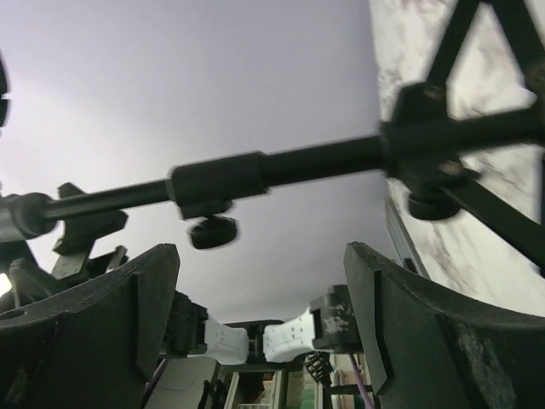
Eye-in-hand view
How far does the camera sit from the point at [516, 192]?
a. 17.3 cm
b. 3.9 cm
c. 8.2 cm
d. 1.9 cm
a. 17.3 cm
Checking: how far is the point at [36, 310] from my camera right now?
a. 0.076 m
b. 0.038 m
a. 0.076 m
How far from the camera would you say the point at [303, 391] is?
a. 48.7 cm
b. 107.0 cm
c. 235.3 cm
c. 235.3 cm
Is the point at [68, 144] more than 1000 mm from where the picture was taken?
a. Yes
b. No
b. No
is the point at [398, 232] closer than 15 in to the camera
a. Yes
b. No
b. No
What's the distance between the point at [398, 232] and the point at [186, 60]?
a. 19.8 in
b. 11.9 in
a. 19.8 in
